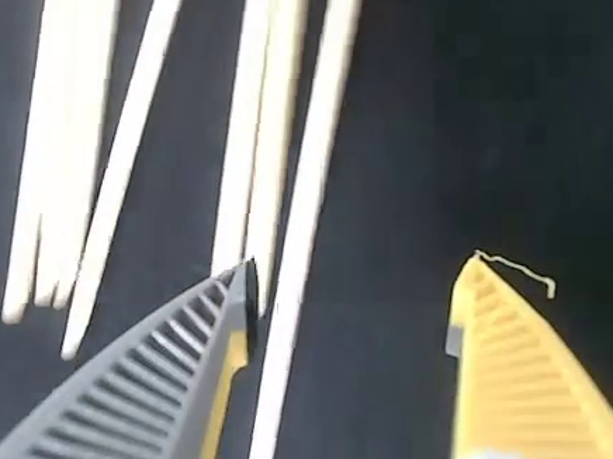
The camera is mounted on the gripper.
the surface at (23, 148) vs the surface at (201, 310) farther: The surface at (23, 148)
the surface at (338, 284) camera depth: 7.0 inches
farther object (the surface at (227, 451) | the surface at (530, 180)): The surface at (227, 451)
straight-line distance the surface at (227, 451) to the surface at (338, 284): 2.4 inches
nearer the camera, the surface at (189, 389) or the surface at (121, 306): The surface at (189, 389)
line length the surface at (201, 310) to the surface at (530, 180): 3.7 inches
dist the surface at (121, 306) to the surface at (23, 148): 2.1 inches
